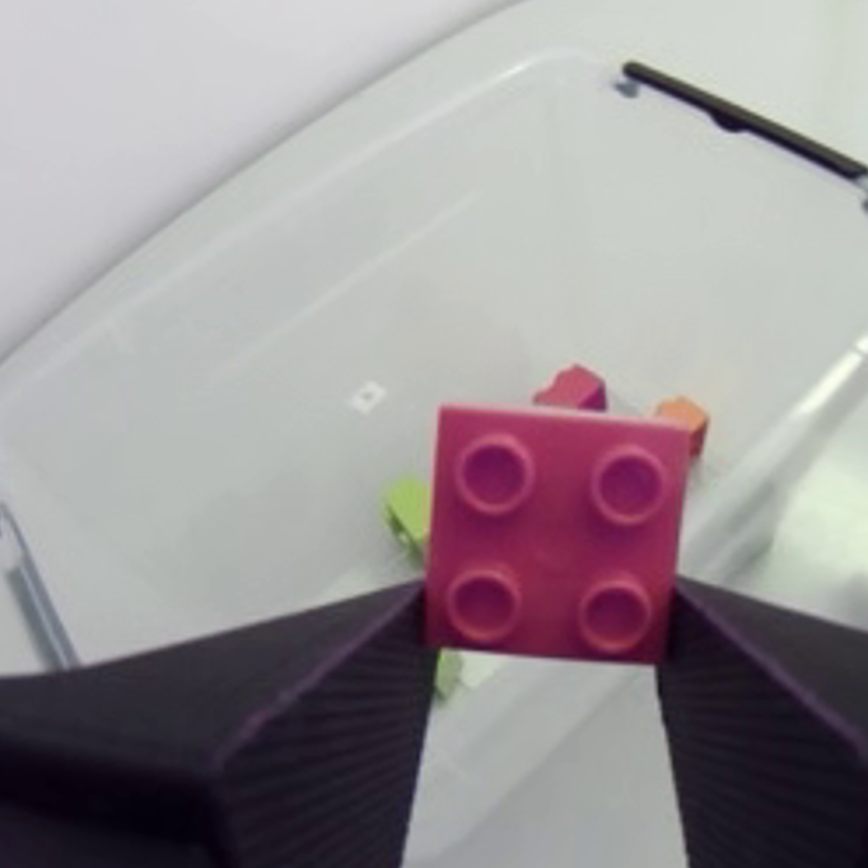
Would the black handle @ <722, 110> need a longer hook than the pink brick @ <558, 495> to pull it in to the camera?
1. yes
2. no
1

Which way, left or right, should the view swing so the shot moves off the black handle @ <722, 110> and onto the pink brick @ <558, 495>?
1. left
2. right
1

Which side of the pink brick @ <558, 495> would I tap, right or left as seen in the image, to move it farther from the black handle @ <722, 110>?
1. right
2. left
1

